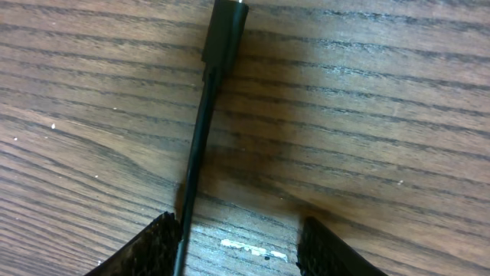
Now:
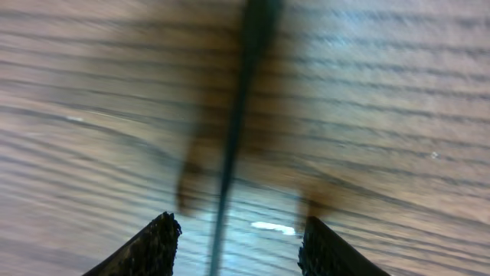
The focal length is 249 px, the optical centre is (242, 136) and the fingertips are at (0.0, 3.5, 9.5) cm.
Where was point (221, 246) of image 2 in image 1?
[186, 260]
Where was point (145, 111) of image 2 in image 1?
[119, 123]
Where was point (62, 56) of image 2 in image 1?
[41, 66]
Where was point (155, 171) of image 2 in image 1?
[126, 182]
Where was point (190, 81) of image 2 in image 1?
[165, 97]
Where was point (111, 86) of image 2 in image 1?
[87, 97]
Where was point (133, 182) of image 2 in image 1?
[106, 191]
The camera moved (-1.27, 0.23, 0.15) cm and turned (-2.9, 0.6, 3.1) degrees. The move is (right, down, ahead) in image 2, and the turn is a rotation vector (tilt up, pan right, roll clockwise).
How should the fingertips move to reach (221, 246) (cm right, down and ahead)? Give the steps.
In image 1: (186, 260)
Lens distortion: small
With the camera's turn undone = (186, 260) rotated by (2.9, -0.6, -3.1) degrees = (191, 248)
Disparity in x = 191 - 221 = -30 px
Pixels from centre = 191 - 242 = -51 px
Depth = (focal length * move right - pixels from centre * move ahead) / disparity = (249 * (-1.27) - (-51) * 0.15) / (-30) = (-316.23 - (-7.65)) / (-30) = -308.58 / (-30) = 10.3 cm
Right of the camera = (x - centre x) * depth / focal length = (221 - 242) * 10.3 / 249 = -0.9 cm
Down from the camera = (y - centre y) * depth / focal length = (246 - 136) * 10.3 / 249 = 4.6 cm
Offset = (right, down, depth) - fingertips = (-0.9, 4.6, 10.3) - (0.0, 3.5, 9.5) = (-0.9, 1.1, 0.8) cm
Between the fingers? maybe
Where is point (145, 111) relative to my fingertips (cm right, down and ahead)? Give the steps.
In image 1: (119, 123)
Lens distortion: small
With the camera's turn undone = (119, 123) rotated by (2.9, -0.6, -3.1) degrees = (114, 117)
Disparity in x = 114 - 145 = -31 px
Pixels from centre = 114 - 242 = -128 px
Depth = (focal length * move right - pixels from centre * move ahead) / disparity = (249 * (-1.27) - (-128) * 0.15) / (-31) = (-316.23 - (-19.2)) / (-31) = -297.03 / (-31) = 9.6 cm
Right of the camera = (x - centre x) * depth / focal length = (145 - 242) * 9.6 / 249 = -3.7 cm
Down from the camera = (y - centre y) * depth / focal length = (111 - 136) * 9.6 / 249 = -1.0 cm
Offset = (right, down, depth) - fingertips = (-3.7, -1.0, 9.6) - (0.0, 3.5, 9.5) = (-3.7, -4.5, 0.1) cm
Between the fingers? no
